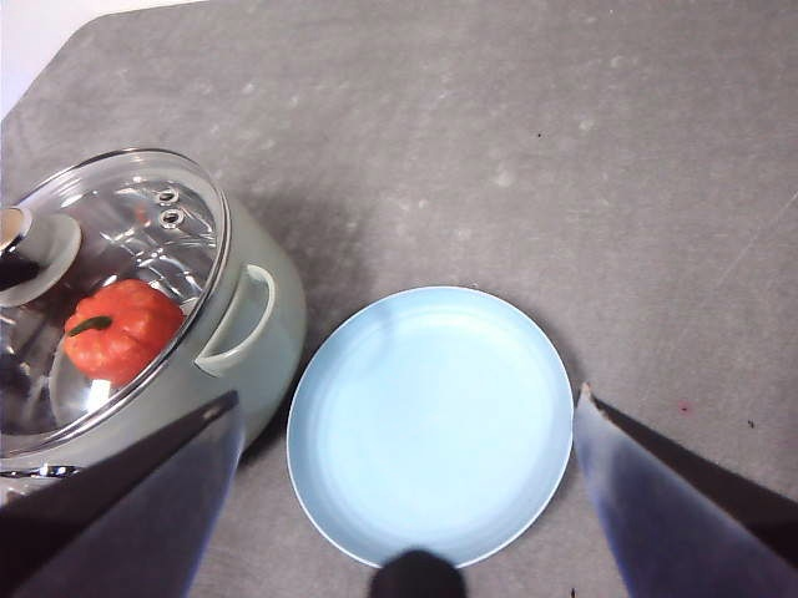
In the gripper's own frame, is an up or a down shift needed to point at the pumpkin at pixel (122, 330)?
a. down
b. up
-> a
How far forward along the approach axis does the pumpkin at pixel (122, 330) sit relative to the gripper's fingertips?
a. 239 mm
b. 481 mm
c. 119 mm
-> a
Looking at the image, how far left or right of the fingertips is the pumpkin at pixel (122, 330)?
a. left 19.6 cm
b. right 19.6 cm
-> a
